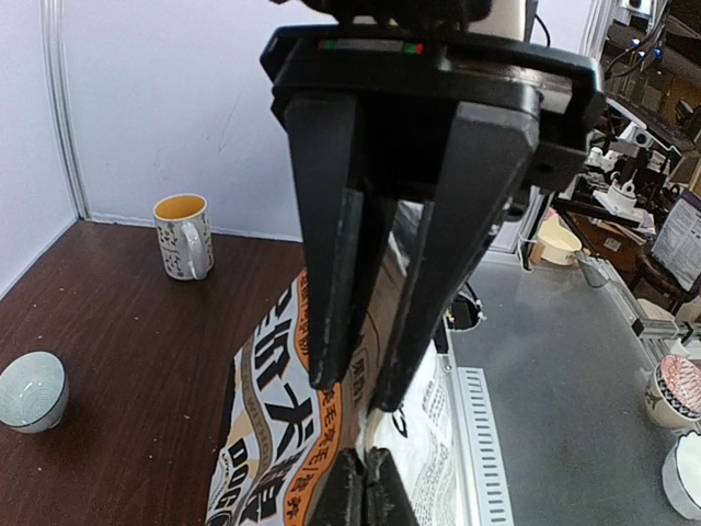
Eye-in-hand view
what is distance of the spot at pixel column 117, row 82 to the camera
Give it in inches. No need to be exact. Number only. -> 22
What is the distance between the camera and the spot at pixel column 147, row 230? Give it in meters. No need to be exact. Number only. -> 0.66
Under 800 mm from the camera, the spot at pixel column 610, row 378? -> yep
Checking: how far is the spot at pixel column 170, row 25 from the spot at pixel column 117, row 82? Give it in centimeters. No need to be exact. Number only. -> 16
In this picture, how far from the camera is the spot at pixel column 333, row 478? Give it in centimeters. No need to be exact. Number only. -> 8
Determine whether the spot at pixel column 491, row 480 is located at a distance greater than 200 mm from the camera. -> yep
